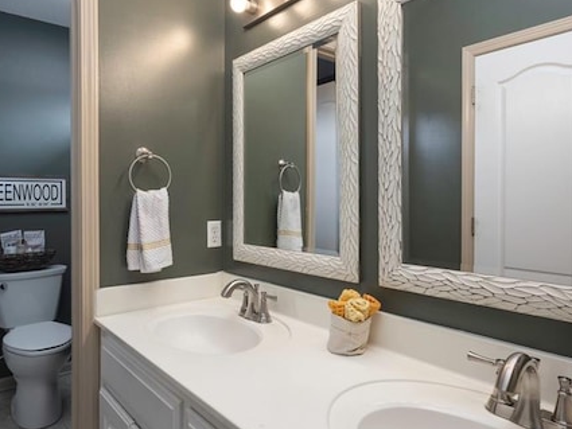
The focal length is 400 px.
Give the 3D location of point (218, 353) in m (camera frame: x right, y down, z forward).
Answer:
(-0.24, 0.49, 1.39)

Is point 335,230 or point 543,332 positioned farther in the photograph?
point 335,230

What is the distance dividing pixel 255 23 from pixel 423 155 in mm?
908

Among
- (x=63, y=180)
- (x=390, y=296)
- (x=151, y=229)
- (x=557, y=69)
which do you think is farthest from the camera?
(x=63, y=180)

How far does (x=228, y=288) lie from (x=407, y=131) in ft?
2.55

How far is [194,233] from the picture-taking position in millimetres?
1640

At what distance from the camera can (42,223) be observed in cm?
251

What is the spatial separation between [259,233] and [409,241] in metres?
0.63

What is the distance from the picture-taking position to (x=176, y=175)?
1.58 meters

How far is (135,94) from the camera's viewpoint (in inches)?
57.0

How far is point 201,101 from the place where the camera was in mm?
1638

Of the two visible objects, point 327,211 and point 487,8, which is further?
point 327,211

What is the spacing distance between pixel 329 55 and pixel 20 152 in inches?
84.7

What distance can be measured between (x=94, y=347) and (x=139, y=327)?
25 centimetres

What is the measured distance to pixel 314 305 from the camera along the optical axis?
52.5 inches

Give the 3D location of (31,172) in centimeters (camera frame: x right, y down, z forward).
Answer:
(-166, -27, 244)

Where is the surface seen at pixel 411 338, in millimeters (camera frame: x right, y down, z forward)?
(321, 320, 1068)

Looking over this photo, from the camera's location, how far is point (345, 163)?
123 centimetres

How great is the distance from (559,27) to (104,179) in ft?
4.44

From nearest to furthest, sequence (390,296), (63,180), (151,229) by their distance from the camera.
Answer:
(390,296) → (151,229) → (63,180)

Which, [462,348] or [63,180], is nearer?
[462,348]

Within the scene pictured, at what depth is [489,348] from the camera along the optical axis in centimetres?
93

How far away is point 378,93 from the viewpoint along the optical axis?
113cm
